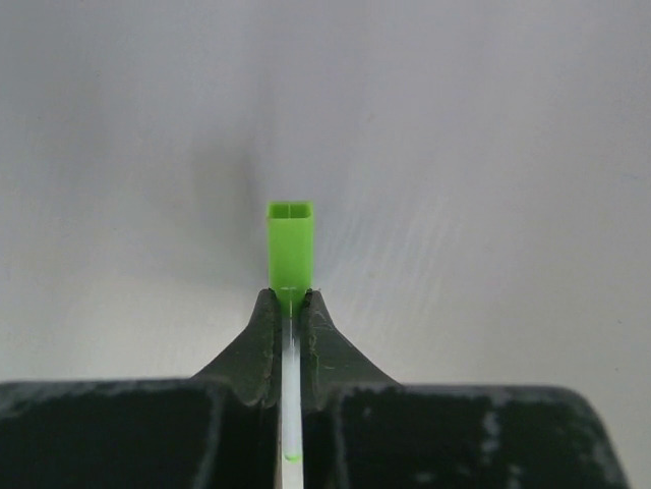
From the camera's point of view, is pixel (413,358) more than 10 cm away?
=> yes
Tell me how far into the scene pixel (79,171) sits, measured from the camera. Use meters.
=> 0.142 m
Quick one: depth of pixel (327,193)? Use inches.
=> 6.0 in
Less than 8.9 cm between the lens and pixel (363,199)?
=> no
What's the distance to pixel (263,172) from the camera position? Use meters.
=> 0.148 m
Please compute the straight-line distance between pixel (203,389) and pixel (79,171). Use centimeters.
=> 13.5 cm
